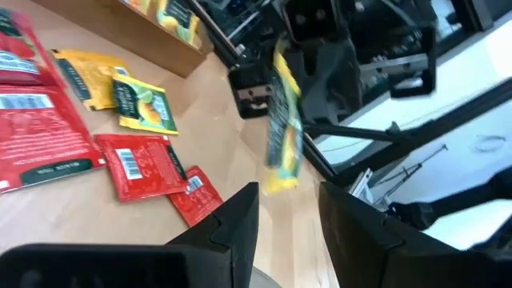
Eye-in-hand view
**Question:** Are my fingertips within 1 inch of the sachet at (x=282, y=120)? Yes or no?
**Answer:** No.

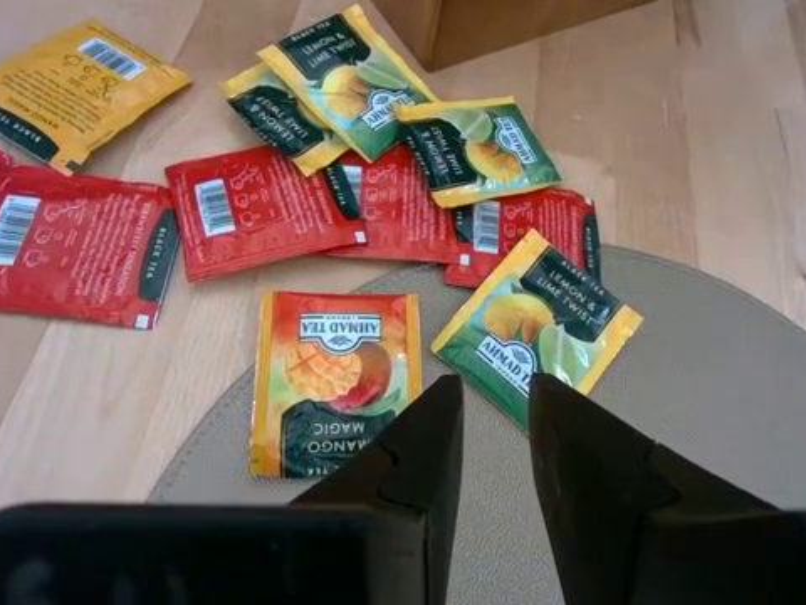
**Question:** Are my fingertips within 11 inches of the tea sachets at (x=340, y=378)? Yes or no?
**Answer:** Yes.

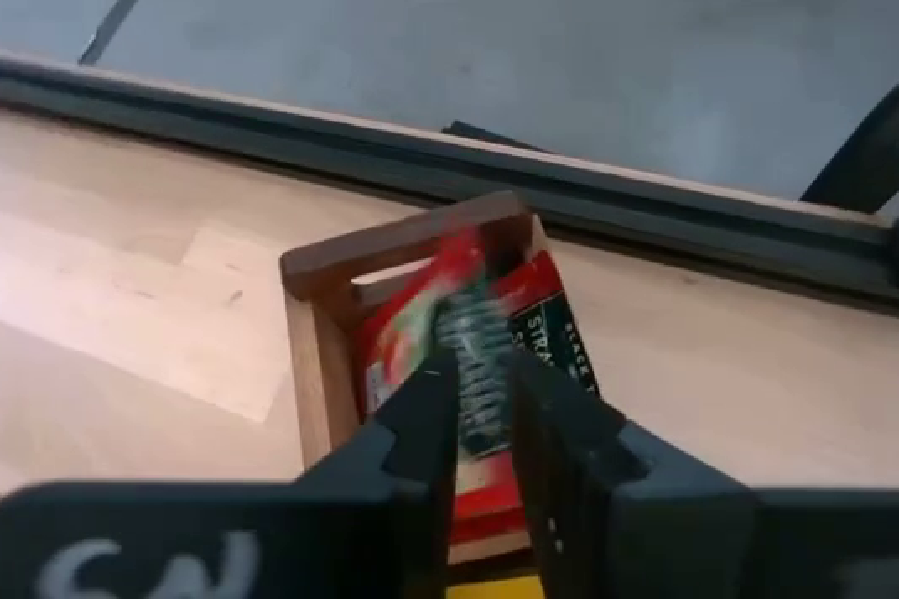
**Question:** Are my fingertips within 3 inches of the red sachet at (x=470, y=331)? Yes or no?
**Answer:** Yes.

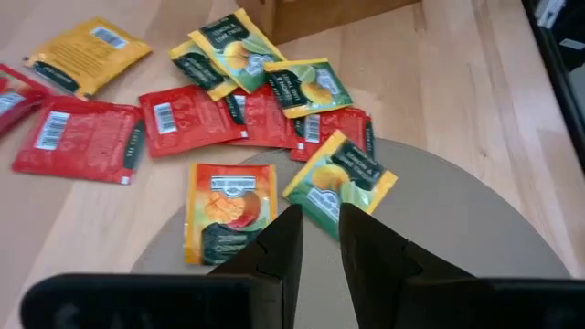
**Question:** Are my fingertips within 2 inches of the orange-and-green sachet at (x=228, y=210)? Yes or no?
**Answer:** No.

